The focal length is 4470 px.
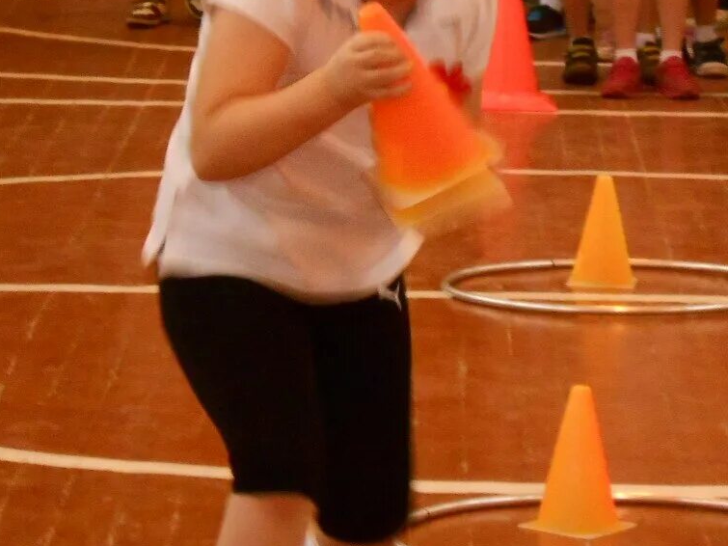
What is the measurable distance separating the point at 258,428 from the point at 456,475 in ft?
9.04

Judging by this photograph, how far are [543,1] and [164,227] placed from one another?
12.3m

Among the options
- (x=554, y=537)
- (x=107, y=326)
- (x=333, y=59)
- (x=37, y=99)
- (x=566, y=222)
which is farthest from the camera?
(x=37, y=99)

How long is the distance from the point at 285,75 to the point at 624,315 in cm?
486

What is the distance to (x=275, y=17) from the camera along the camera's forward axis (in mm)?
6049

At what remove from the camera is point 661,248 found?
480 inches

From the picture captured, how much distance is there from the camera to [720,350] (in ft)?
34.2

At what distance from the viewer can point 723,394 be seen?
9.86 meters

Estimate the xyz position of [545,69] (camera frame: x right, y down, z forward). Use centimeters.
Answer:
(69, -77, 1701)

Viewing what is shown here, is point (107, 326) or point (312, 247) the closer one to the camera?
point (312, 247)

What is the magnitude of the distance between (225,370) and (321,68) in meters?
0.54

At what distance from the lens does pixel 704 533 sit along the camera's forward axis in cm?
833

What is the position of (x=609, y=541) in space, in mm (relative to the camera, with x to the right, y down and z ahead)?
(454, 496, 8261)

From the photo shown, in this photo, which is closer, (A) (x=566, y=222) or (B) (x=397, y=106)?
(B) (x=397, y=106)

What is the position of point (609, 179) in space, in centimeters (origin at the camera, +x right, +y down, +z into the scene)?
(62, -24, 1131)

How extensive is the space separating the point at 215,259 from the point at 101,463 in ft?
8.58

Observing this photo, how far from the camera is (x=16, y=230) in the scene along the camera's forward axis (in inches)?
487

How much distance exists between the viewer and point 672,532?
8.35 metres

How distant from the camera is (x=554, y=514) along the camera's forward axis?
8.34 metres

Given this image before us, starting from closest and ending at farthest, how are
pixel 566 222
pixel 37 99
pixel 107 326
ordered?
pixel 107 326, pixel 566 222, pixel 37 99

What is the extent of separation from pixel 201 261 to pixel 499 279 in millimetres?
5372

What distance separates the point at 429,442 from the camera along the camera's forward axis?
364 inches

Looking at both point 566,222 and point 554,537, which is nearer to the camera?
point 554,537
